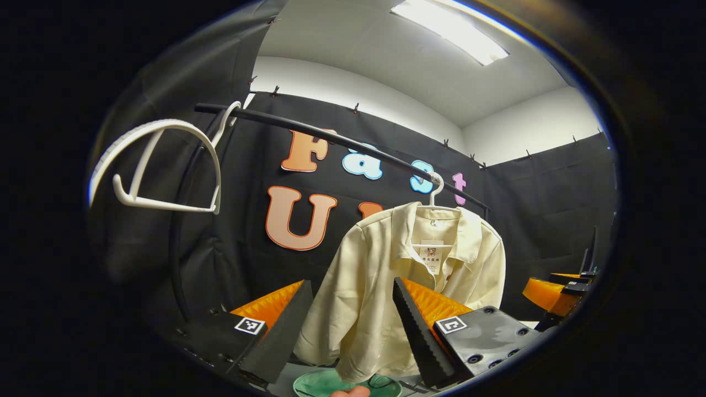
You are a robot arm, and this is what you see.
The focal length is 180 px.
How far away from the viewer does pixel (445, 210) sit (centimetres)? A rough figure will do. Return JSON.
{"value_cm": 37}
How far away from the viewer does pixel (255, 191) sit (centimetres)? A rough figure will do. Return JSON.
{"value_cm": 77}
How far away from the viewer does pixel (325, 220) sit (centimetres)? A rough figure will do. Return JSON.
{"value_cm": 84}
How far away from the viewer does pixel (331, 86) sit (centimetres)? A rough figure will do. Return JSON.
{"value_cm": 141}
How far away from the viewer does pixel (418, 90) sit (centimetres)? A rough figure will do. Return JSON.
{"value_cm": 172}
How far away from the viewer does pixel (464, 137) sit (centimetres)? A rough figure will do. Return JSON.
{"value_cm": 214}
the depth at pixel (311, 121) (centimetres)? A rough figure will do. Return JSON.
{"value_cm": 95}
